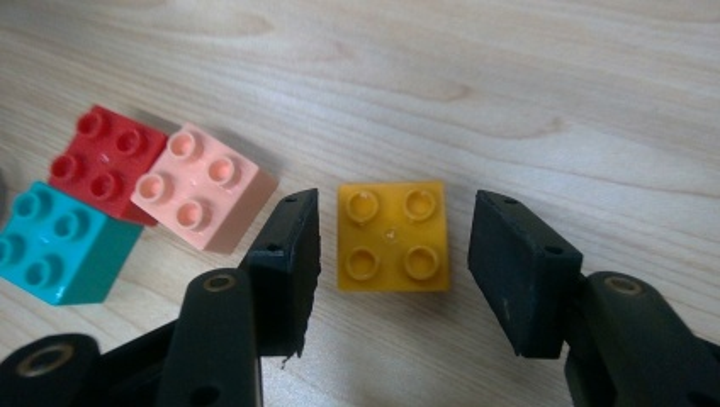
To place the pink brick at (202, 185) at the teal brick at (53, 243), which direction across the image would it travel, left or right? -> Left.
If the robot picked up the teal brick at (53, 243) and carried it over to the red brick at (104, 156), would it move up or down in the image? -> Up.
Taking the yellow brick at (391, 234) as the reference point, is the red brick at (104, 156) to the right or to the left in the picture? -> Left.
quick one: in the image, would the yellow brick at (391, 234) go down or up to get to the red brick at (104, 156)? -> Up.
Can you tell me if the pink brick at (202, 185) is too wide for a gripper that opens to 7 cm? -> No.
